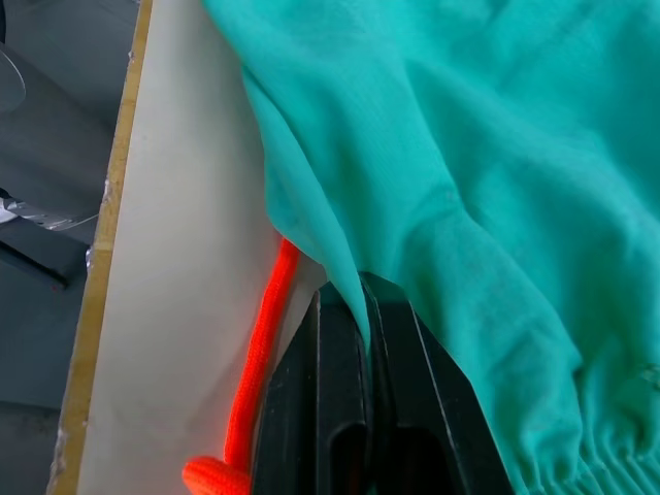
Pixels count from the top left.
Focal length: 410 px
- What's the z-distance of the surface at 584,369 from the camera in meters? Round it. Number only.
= 0.09
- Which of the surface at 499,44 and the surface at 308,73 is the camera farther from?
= surface at 499,44
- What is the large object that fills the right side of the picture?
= A piece of teal fabric
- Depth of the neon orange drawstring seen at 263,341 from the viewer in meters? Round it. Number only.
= 0.10
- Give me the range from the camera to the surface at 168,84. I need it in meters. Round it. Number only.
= 0.12
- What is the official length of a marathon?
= A marathon is officially 42.195 kilometres long.
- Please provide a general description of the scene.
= A black gripper is closed around the edge of a teal piece of fabric that has gathered folds at the lower right. A bright orange-red cord emerges from beneath the fabric and lies on a pale tabletop with a yellowish-brown edge. A grey floor and some grey objects are visible beyond the table on the left.
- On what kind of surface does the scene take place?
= A pale tabletop
